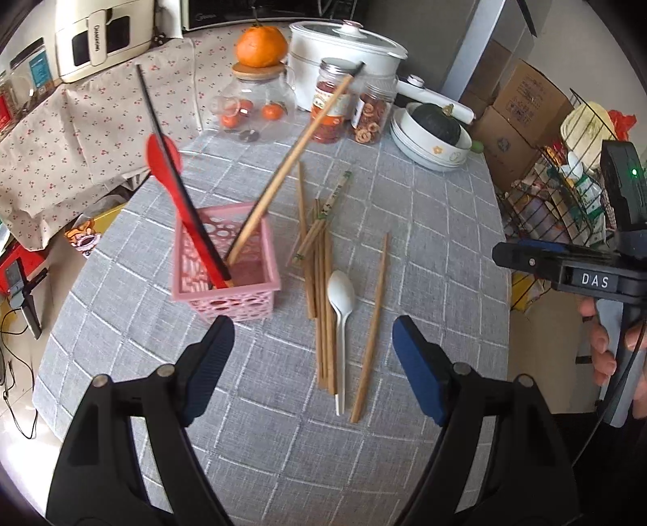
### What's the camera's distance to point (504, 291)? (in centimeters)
Close to 31.6 centimeters.

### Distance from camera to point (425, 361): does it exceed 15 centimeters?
No.

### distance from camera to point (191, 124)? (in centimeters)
Approximately 47.4 centimeters.

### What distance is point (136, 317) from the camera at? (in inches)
Close to 8.6 inches.

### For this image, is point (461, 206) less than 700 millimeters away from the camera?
Yes.

